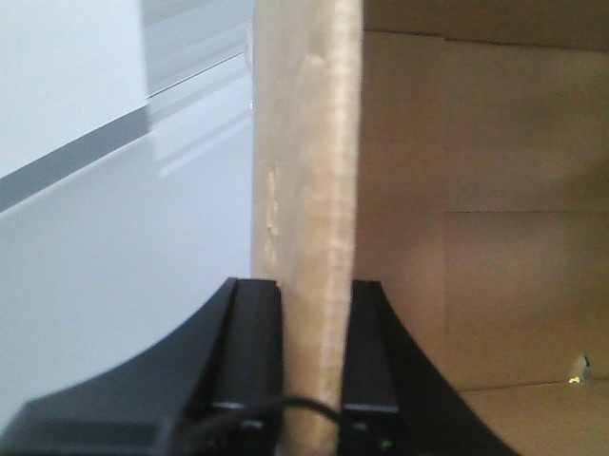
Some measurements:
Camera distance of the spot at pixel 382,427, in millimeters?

73 millimeters.

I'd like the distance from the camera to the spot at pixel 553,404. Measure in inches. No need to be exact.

13 inches.

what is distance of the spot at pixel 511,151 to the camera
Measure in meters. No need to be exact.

0.34 meters.

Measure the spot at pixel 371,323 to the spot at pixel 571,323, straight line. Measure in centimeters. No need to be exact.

32 centimeters.

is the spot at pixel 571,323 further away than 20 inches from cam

No.

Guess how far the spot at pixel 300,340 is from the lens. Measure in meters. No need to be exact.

0.09 meters.

